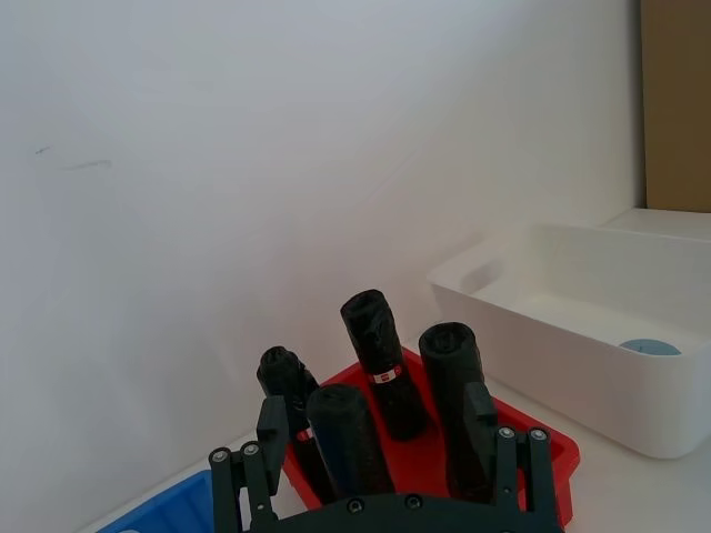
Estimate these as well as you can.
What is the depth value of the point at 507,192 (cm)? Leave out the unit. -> 67.0
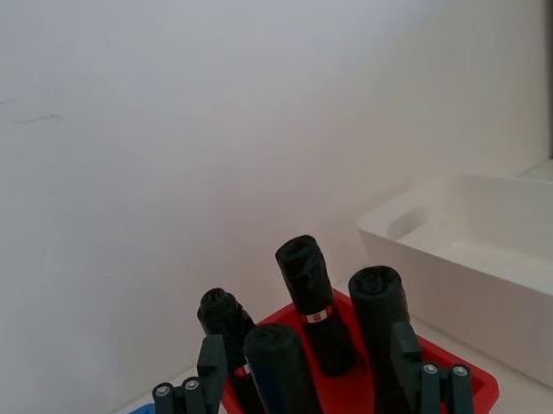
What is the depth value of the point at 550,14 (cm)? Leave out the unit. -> 73.4
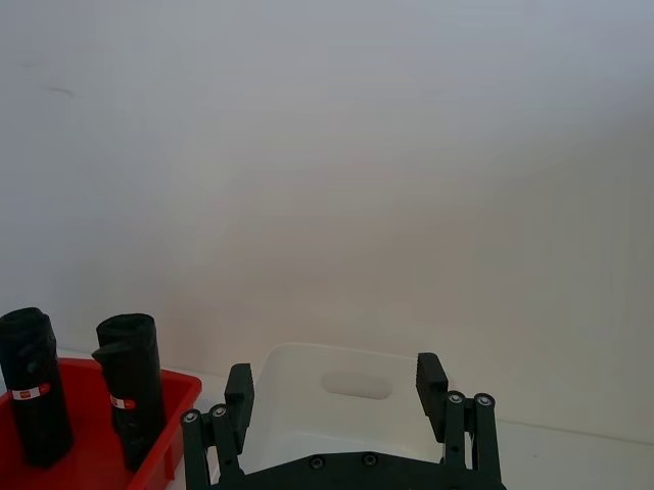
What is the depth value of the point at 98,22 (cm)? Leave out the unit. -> 41.4
